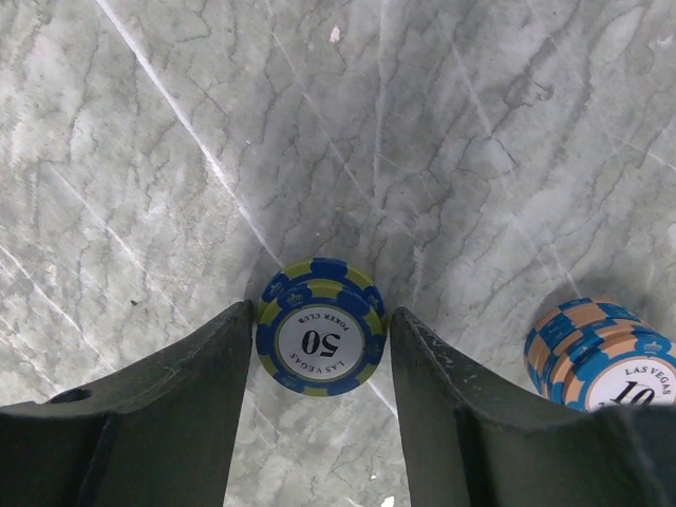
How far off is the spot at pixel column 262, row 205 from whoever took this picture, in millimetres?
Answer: 140 millimetres.
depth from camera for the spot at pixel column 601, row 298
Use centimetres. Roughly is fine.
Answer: 15 centimetres.
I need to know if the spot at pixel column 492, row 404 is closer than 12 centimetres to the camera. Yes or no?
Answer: Yes.
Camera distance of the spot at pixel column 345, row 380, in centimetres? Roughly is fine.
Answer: 15 centimetres.
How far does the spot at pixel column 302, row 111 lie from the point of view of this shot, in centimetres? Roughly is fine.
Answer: 13 centimetres.
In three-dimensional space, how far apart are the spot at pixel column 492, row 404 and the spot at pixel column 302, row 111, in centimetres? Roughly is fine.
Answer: 9 centimetres.
